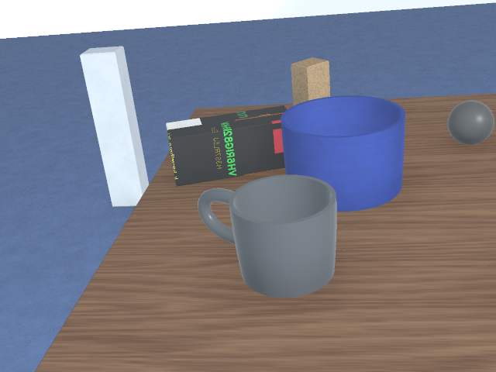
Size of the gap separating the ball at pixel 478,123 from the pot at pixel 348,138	7.7 cm
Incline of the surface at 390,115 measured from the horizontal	90°
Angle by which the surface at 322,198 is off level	89°
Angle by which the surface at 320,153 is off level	89°
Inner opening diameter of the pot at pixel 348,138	9.7 cm
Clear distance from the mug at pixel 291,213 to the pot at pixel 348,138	5.2 cm
